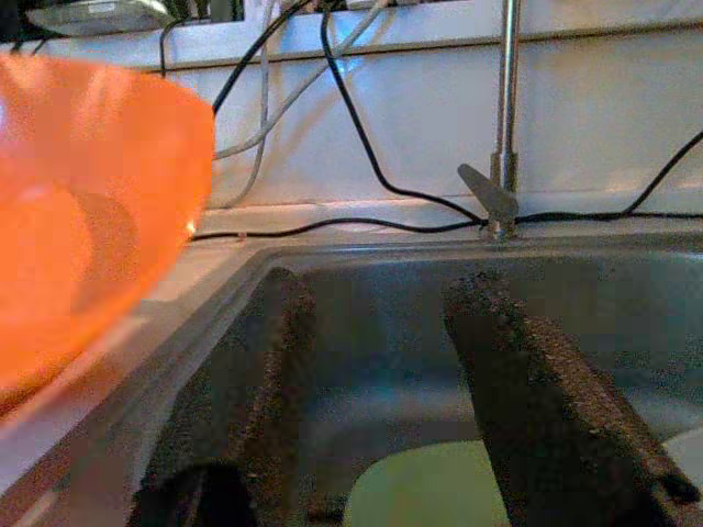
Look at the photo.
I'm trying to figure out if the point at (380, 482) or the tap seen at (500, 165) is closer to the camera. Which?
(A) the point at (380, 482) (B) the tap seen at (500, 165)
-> A
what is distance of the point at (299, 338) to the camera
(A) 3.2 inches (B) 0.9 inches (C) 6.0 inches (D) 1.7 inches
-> A
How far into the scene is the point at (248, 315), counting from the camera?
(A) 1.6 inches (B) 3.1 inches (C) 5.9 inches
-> B
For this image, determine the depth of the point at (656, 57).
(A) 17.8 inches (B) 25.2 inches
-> A
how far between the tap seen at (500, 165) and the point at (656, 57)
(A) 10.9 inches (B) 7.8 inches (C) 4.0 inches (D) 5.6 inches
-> B
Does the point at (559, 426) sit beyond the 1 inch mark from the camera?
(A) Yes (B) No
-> A
